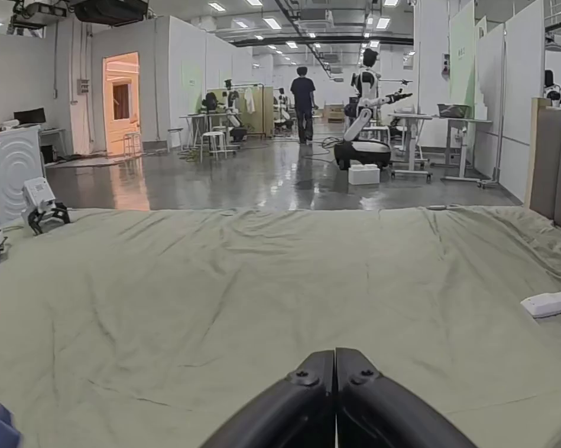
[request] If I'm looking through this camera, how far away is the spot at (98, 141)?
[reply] 6.969 meters
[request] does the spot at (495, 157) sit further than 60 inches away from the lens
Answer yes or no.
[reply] yes
